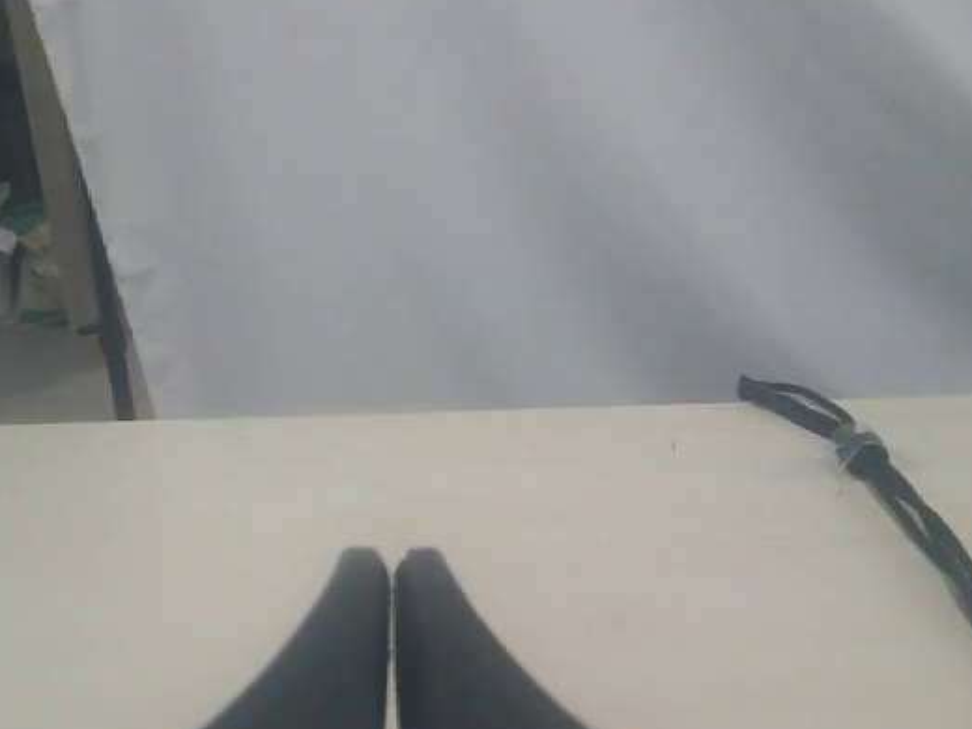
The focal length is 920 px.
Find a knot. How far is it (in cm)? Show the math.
Pixel: (860, 451)
Endpoints: (842, 466), (875, 433)
Apparent size = sqrt((875 - 842)^2 + (466 - 433)^2) = 47 px
Real size ≈ 3.0 cm
Depth = focal length * real size / apparent size = 920 * 3.0 / 47 = 58.7 cm
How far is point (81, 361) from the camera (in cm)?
263.1
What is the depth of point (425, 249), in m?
0.947
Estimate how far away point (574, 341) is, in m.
0.977
